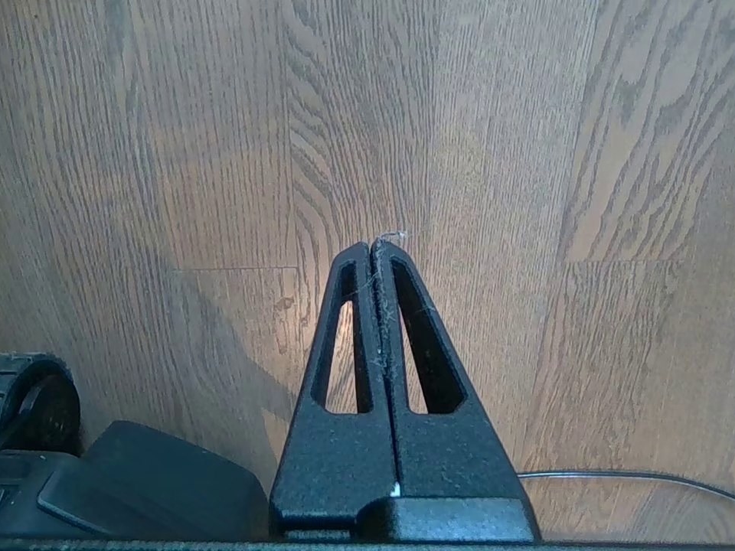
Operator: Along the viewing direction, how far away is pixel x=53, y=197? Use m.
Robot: 0.439
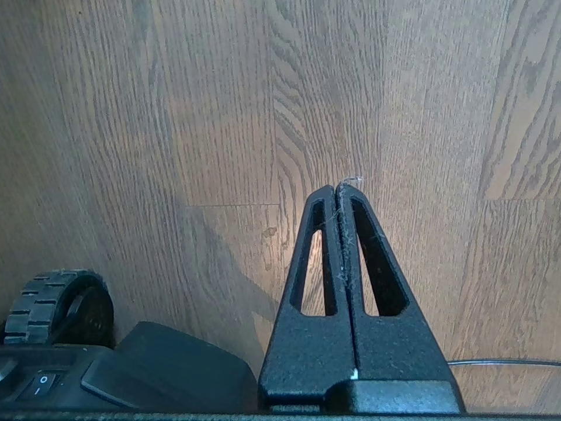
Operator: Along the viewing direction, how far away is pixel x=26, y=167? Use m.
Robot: 0.492
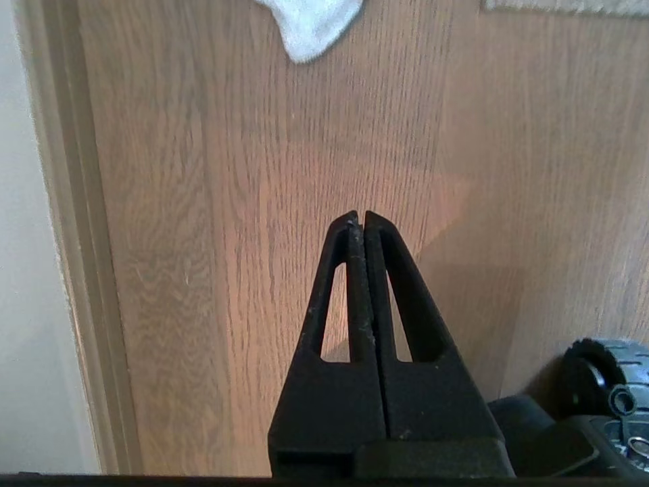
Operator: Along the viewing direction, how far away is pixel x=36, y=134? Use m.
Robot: 0.395
